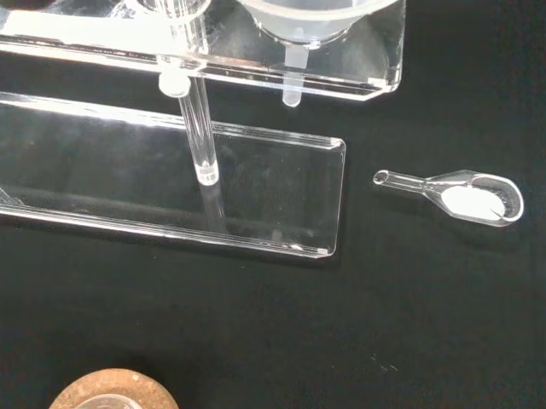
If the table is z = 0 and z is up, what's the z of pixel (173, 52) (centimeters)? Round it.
18cm
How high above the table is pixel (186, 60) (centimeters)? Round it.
18cm
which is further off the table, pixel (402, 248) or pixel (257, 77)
pixel (257, 77)
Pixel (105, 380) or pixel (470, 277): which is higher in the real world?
pixel (105, 380)
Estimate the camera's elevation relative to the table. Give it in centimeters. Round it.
35cm
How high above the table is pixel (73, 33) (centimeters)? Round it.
18cm
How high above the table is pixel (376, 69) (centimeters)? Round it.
18cm
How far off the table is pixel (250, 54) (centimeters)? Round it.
18cm
